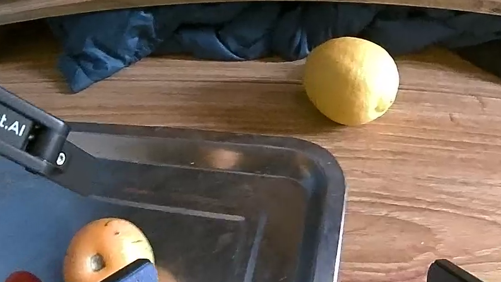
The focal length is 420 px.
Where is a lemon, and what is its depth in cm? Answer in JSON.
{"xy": [352, 82], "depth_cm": 23.8}
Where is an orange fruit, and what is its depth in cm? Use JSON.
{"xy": [106, 247], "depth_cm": 18.1}
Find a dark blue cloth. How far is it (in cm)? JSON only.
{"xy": [232, 32], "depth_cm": 31.9}
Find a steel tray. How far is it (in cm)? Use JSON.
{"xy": [332, 225], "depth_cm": 21.1}
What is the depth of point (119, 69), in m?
0.335
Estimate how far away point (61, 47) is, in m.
0.381
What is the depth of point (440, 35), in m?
0.303
